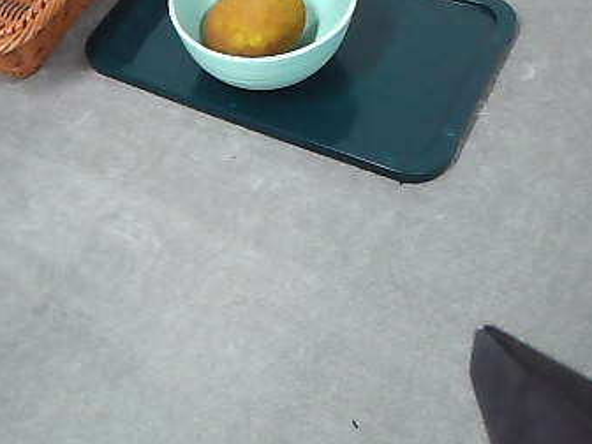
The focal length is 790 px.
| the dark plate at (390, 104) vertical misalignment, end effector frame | down by 7.7 centimeters |
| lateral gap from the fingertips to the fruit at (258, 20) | right by 5.0 centimeters |
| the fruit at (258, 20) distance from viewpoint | 50.9 centimeters |
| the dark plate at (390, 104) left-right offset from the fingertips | right by 13.4 centimeters |
